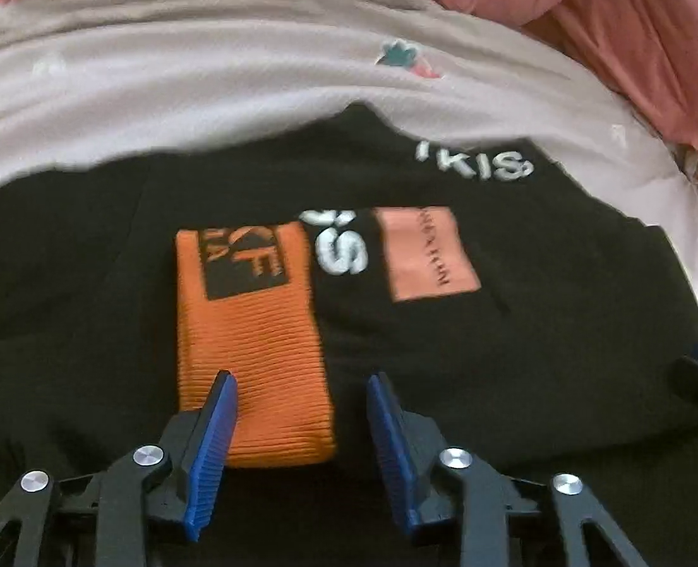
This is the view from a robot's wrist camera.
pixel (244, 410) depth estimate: 10.5 cm
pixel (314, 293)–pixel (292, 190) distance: 5.8 cm
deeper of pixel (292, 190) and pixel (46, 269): Pixel (292, 190)
